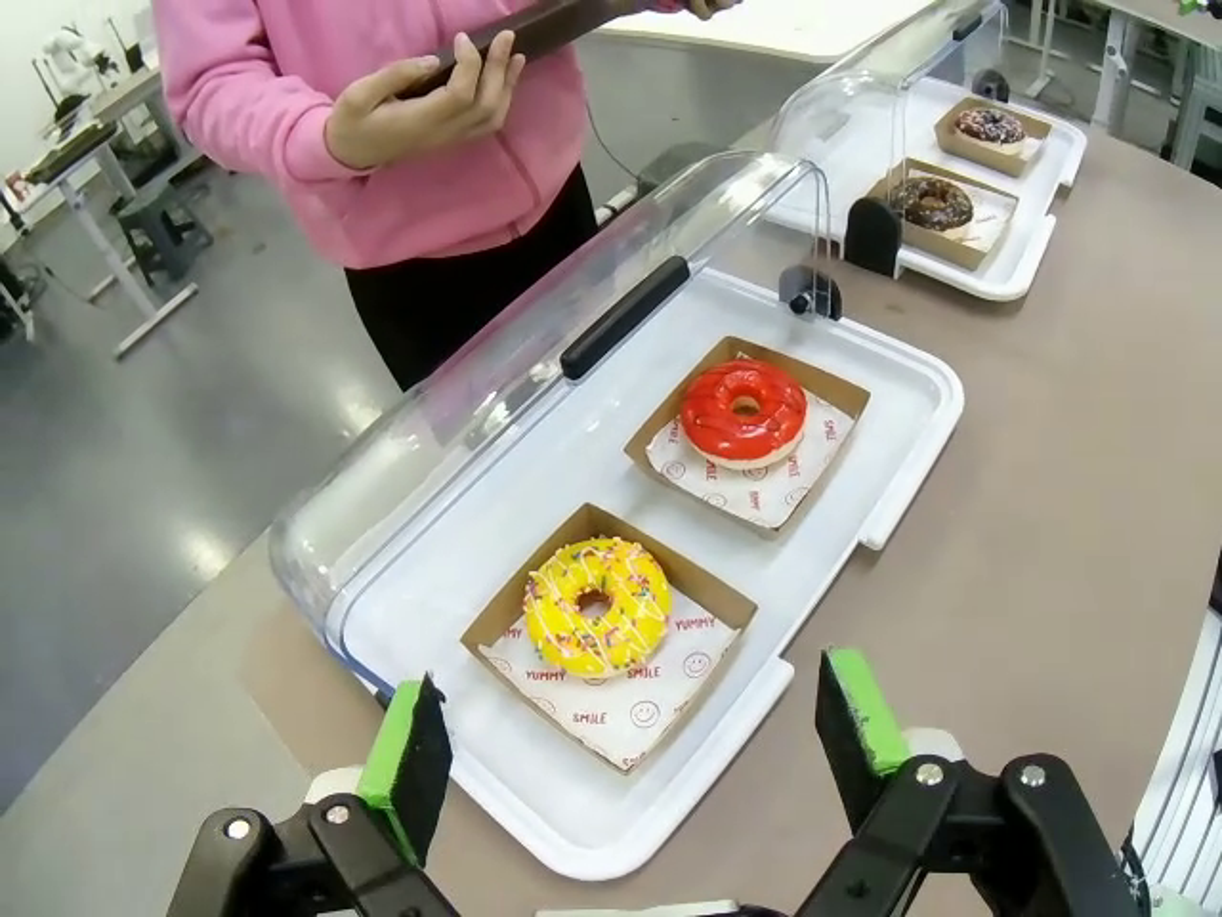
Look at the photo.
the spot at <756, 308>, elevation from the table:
0.9 inches.
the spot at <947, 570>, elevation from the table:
0.0 inches.
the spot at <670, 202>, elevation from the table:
7.4 inches.
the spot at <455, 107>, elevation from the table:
10.0 inches.
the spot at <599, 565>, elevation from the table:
1.6 inches.
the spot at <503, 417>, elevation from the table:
7.4 inches.
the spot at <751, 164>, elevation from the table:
7.5 inches.
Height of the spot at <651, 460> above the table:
0.8 inches.
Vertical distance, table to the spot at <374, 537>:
7.2 inches.
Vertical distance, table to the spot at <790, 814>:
0.0 inches.
